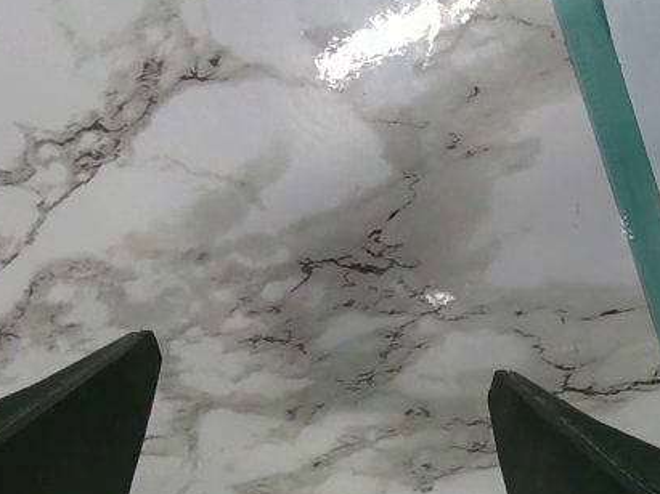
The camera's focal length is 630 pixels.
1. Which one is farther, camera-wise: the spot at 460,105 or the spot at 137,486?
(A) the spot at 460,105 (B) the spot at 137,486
B
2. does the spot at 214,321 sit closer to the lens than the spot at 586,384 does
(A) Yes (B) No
B
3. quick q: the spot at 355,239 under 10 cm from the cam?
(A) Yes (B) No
B
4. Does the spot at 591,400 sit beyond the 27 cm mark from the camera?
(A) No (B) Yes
A
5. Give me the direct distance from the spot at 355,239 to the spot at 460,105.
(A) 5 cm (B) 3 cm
A
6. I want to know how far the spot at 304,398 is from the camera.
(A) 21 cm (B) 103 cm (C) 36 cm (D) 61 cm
A
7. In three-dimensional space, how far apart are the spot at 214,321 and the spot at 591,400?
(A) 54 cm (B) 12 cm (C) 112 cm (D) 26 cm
B
